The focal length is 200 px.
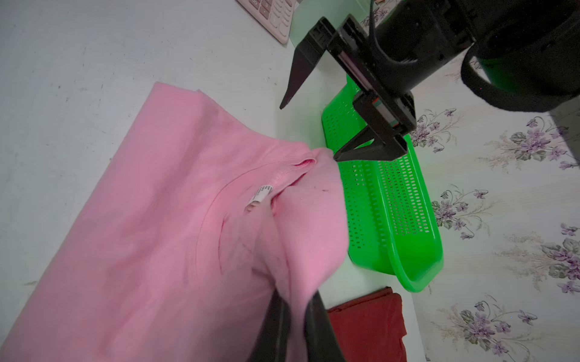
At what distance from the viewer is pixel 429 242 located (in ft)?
1.45

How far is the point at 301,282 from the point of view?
0.267ft

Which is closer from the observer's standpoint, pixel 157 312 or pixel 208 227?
pixel 157 312

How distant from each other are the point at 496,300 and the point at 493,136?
336 millimetres

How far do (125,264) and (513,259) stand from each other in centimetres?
65.1

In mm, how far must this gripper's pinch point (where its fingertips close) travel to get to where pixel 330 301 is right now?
244

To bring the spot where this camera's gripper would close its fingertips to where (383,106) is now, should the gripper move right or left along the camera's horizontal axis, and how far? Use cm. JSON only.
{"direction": "right", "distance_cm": 7.7}

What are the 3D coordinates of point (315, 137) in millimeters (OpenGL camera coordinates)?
(48, 78, -402)

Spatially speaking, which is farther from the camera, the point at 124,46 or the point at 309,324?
the point at 124,46

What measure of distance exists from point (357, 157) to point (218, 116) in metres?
0.17

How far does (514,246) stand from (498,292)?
0.313 feet

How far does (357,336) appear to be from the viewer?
296mm

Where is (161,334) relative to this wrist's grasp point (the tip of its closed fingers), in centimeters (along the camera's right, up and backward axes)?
(-9.3, -5.3, -5.0)

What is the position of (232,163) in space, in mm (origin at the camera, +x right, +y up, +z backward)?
(-68, 18, -234)

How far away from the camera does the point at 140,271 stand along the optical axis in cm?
15.3

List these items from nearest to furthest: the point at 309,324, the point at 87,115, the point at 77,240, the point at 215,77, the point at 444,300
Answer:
1. the point at 309,324
2. the point at 77,240
3. the point at 87,115
4. the point at 215,77
5. the point at 444,300

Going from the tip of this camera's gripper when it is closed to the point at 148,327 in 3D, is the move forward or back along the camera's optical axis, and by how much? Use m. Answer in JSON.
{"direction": "forward", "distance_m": 0.048}

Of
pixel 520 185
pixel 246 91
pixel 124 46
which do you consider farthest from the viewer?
pixel 520 185

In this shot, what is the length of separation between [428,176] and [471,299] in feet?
0.92

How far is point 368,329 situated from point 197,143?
1.170 ft

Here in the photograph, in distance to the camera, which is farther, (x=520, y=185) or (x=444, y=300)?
(x=444, y=300)

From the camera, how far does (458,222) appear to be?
1.609 ft

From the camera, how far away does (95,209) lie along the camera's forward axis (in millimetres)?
151

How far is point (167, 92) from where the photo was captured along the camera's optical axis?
0.21 metres

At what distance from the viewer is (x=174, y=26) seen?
24.9 cm

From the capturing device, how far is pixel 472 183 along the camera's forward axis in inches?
19.03

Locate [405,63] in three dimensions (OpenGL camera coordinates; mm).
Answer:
(86, 82, -152)
